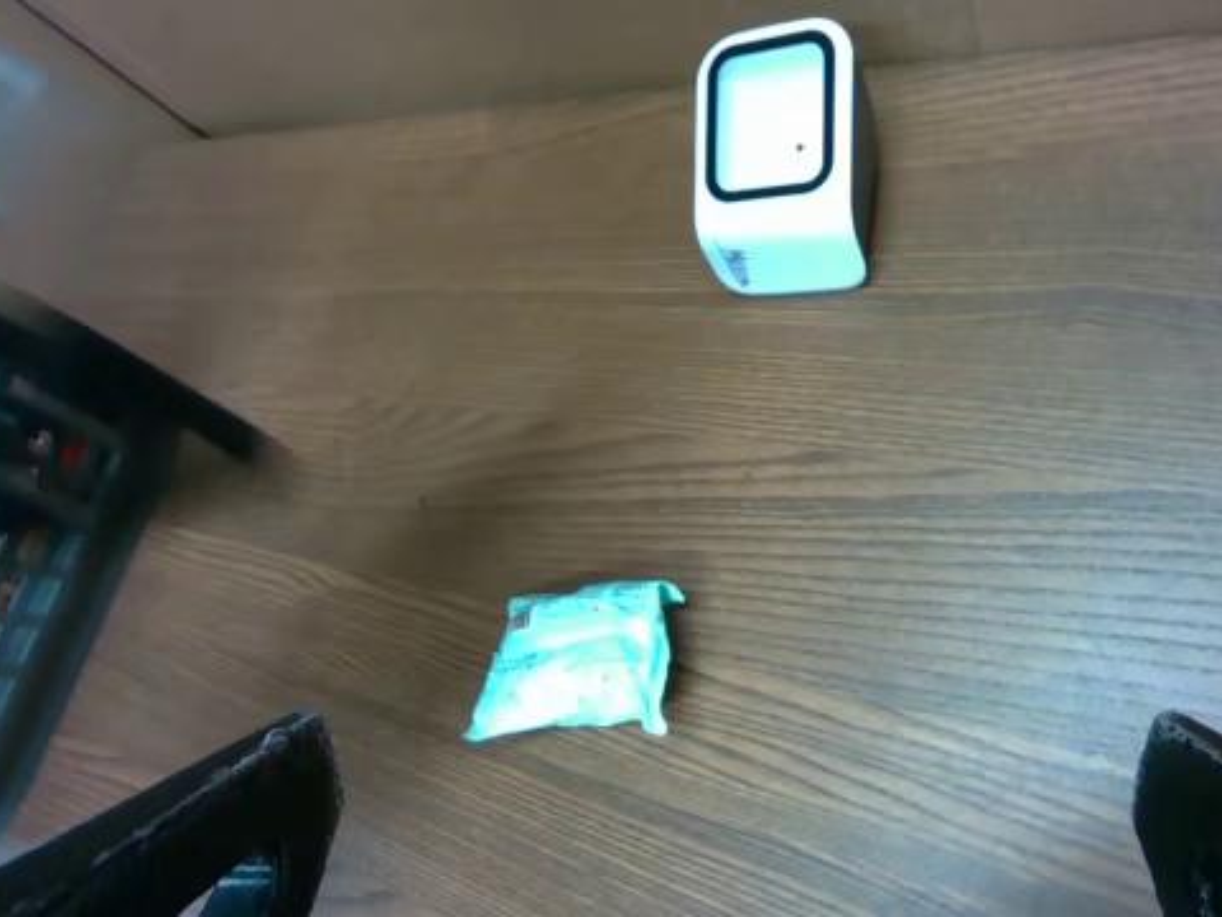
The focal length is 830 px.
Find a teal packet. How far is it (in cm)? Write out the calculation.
Location: (579, 663)
Opposite edges: (573, 593), (576, 723)
Span in pixels = √((576 − 573)² + (723 − 593)²) = 130 px
Real span ≈ 6.7 cm
Distance from the camera = focal length × real span ÷ span in pixels = 830 × 6.7 ÷ 130 = 42.8 cm
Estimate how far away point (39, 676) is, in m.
0.606
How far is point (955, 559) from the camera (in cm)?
39.4
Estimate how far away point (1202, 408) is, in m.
0.373
